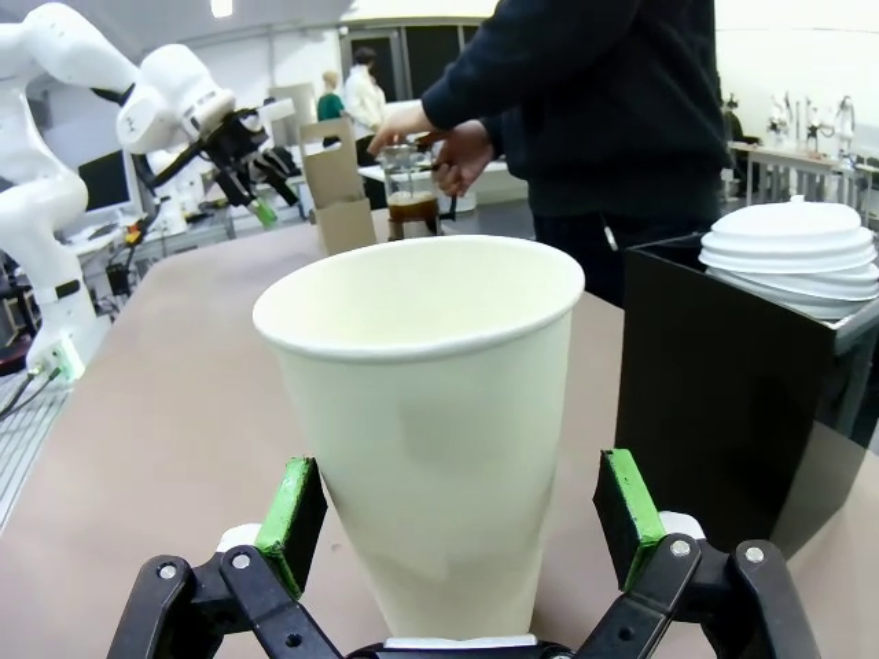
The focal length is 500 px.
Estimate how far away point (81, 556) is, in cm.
24.1
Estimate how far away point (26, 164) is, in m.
0.660
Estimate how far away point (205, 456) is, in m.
0.340
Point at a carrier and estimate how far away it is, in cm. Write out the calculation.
Position in the image: (333, 186)
Opposite edges: (311, 191), (362, 180)
Apparent size = √((362 − 311)² + (191 − 180)²) = 52 px
Real size ≈ 9.0 cm
Depth = focal length × real size ÷ apparent size = 500 × 9.0 ÷ 52 = 86.5 cm
